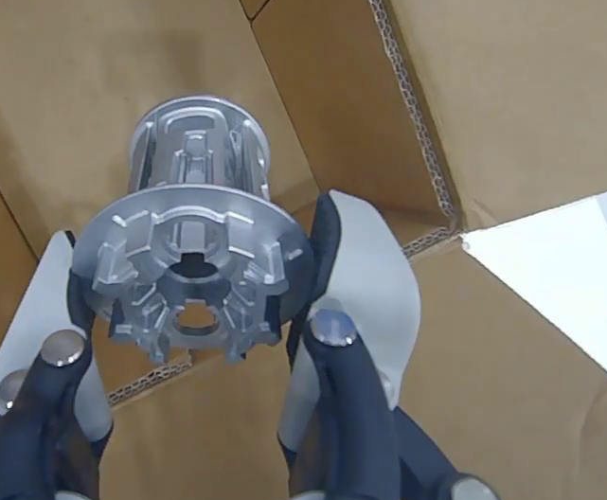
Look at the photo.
- point <185, 122> vs point <465, 39> nearer camera: point <185, 122>
- depth of point <223, 484>: 172 millimeters
- farthest of point <342, 323> and point <590, 130>: point <590, 130>
- real distance point <223, 484> to point <465, 39>: 199 millimeters
